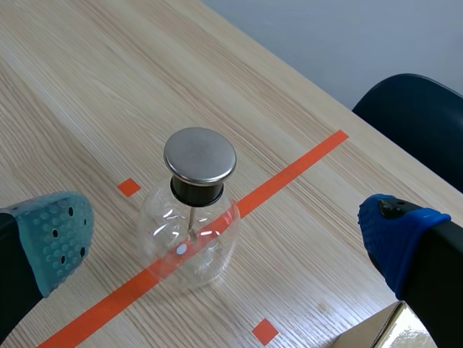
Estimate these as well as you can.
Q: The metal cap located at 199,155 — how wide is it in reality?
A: approximately 4.8 cm
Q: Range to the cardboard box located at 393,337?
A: approximately 23.4 cm
